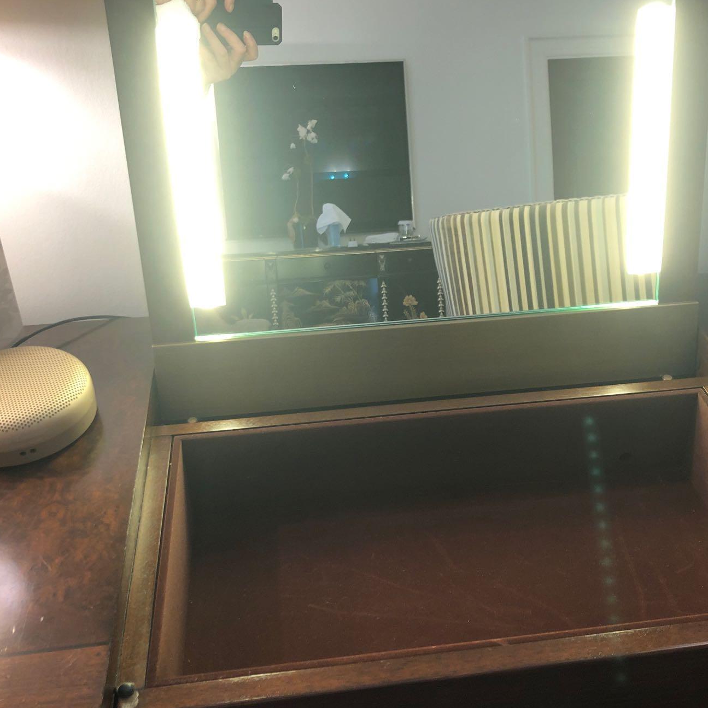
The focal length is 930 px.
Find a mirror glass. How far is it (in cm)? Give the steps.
Position in the image: (415, 144)
Endpoints: (170, 166), (668, 127)
Size in pixels = √((668 - 170)² + (166 - 127)²) = 500 px
Real size ≈ 38.7 cm
Depth = focal length × real size / size in pixels = 930 × 38.7 / 500 = 72.0 cm
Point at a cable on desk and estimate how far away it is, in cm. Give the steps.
Position in the image: (62, 322)
Endpoints: (11, 343), (123, 316)
Size in pixels = √((123 - 11)² + (343 - 316)²) = 115 px
Real size ≈ 11.1 cm
Depth = focal length × real size / size in pixels = 930 × 11.1 / 115 = 89.8 cm
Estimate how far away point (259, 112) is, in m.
0.70
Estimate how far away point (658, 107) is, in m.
0.71
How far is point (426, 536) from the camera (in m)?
0.70
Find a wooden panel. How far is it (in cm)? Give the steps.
Position in the image: (426, 360)
Endpoints: (159, 381), (692, 338)
Size in pixels = √((692 - 159)² + (381 - 338)²) = 535 px
Real size ≈ 42.7 cm
Depth = focal length × real size / size in pixels = 930 × 42.7 / 535 = 74.2 cm
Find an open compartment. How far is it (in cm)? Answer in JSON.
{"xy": [465, 531], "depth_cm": 70.2}
